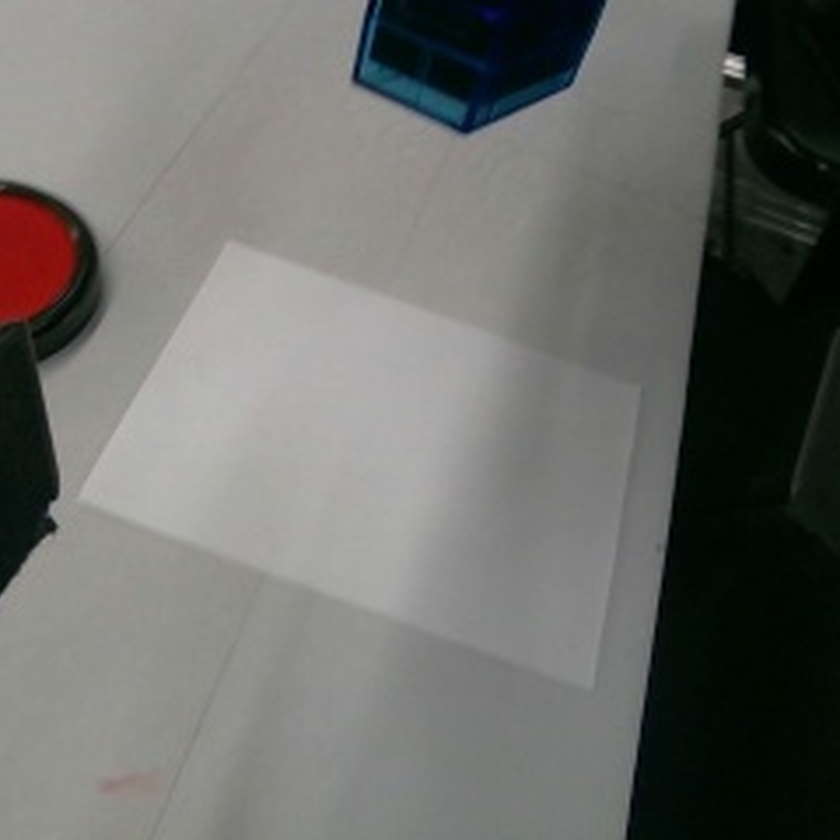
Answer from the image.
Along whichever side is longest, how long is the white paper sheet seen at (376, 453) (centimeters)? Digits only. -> 15.0
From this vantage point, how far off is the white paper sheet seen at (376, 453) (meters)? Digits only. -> 0.230
